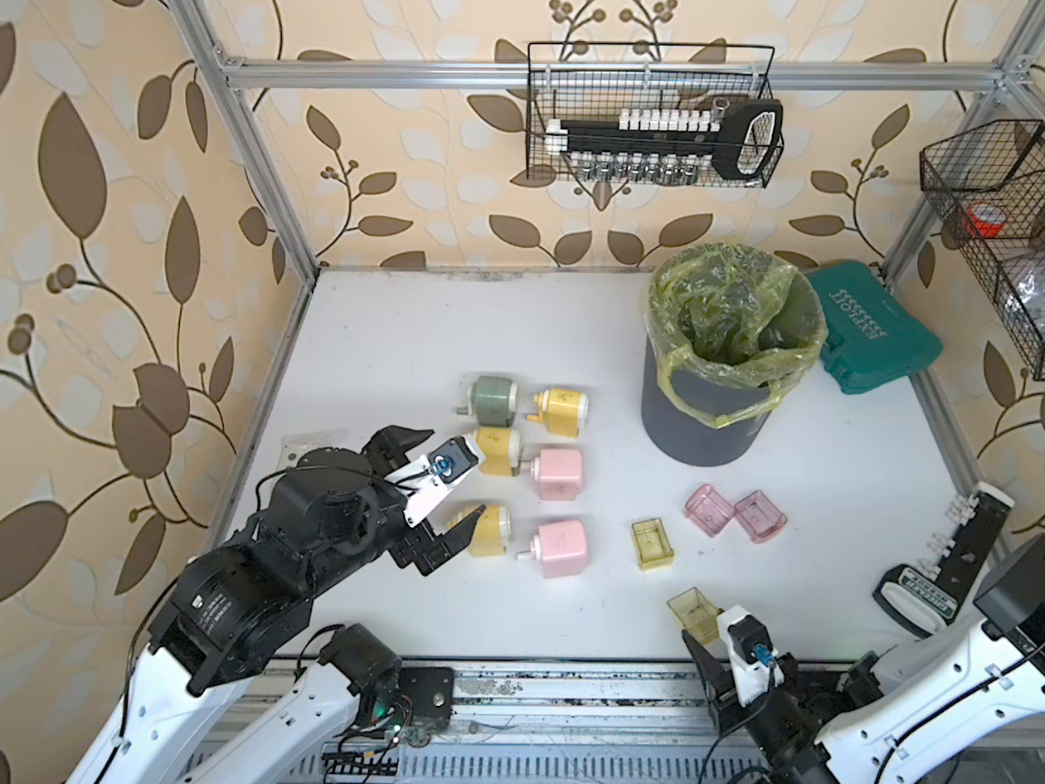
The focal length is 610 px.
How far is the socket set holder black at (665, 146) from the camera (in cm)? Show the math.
True size ~ 11.3 cm
Endpoints: (663, 108), (667, 184)
Size in pixels = sqrt((667 - 663)**2 + (184 - 108)**2) = 76 px
Depth = focal length * true size / size in pixels = 610 * 11.3 / 76 = 90.7 cm
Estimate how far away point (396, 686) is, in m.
0.68
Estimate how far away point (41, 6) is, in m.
0.64
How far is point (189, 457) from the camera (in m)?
0.89
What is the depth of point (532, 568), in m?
0.83
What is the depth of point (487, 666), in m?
0.78
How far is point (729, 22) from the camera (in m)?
0.89
